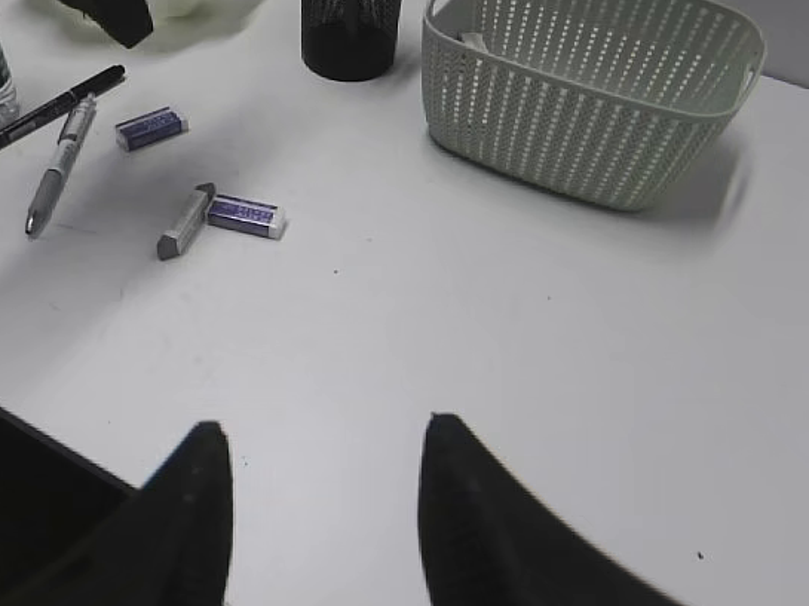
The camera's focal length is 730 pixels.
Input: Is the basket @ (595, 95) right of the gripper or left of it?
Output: right
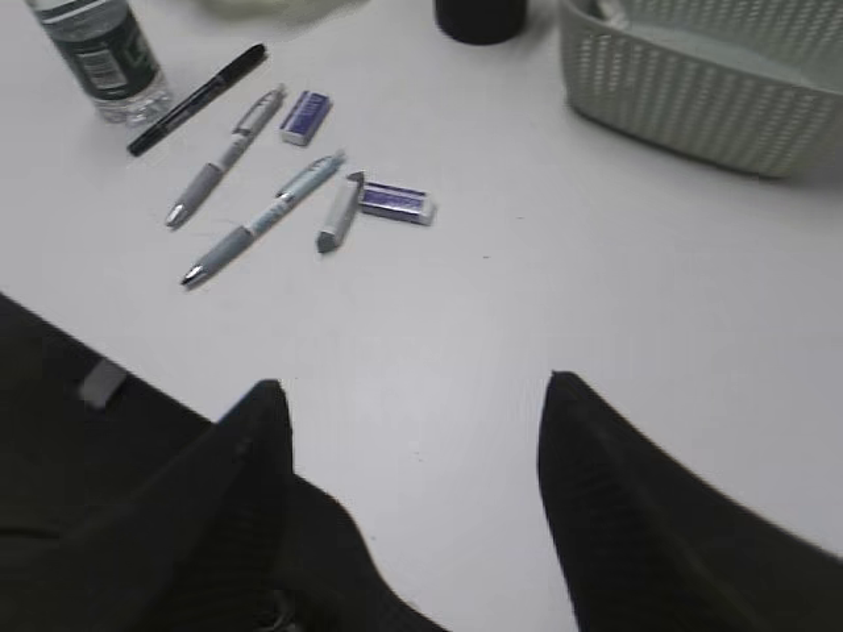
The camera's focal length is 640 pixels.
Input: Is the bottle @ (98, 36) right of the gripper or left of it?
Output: left
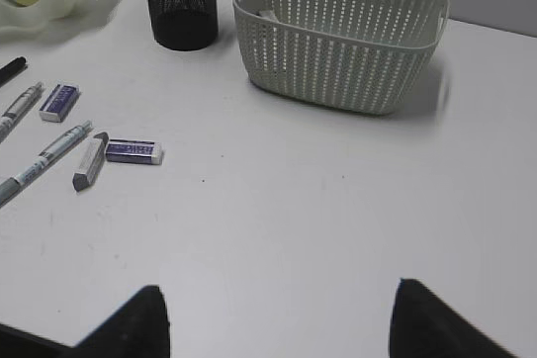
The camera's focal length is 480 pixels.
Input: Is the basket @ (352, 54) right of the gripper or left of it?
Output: right
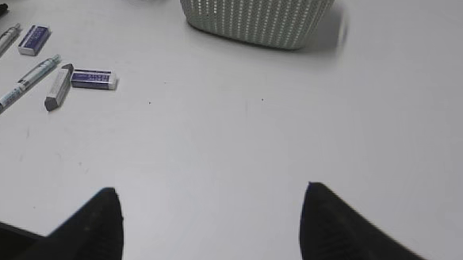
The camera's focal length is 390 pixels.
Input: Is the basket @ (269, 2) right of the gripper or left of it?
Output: right
